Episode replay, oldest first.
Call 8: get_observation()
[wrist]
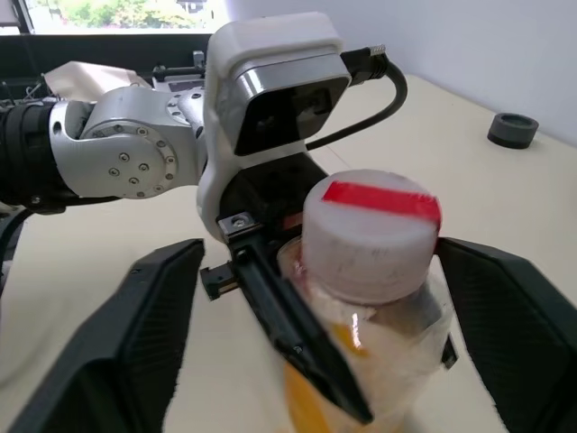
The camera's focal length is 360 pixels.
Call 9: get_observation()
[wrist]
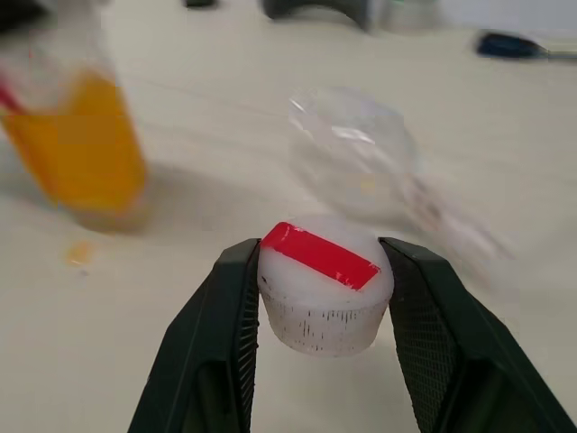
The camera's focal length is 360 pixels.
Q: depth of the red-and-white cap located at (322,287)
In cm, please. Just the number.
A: 7.8
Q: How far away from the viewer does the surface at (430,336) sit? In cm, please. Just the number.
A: 6.8
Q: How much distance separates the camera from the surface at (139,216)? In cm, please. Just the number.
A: 23.4
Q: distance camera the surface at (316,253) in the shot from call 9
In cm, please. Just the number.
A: 8.3
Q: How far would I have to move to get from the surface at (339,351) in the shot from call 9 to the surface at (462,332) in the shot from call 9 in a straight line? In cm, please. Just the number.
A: 3.1
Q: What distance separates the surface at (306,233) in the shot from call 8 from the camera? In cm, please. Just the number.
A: 11.0
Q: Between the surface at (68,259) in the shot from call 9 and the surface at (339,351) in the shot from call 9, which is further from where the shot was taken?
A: surface at (68,259) in the shot from call 9
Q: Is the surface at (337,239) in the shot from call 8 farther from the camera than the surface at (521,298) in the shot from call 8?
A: Yes
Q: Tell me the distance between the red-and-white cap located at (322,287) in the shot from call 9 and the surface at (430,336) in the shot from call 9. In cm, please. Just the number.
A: 2.3
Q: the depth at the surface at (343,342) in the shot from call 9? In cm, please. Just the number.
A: 8.1
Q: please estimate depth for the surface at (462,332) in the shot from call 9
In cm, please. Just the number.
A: 6.1
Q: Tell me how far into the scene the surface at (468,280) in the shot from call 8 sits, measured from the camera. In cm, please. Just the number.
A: 8.7
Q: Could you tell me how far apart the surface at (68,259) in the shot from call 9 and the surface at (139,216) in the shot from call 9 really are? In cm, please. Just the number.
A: 4.8
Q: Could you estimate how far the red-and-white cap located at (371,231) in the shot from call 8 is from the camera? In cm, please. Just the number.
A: 9.6
